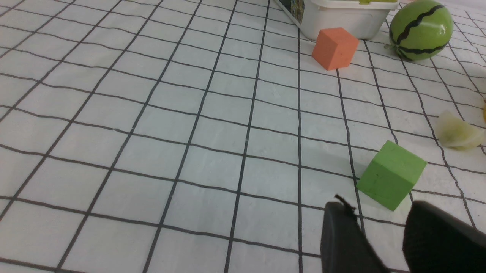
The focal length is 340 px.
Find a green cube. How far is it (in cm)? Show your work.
Position in the image: (393, 171)
Edge pixels: (375, 200), (407, 150)
Apparent span = sqrt((407 - 375)^2 + (200 - 150)^2) = 59 px
Physical span ≈ 4.7 cm
Distance from the camera = focal length * physical span / apparent span = 340 * 4.7 / 59 = 27.1 cm
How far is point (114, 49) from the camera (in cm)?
37.7
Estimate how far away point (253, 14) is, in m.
0.512
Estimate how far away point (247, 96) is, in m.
0.357
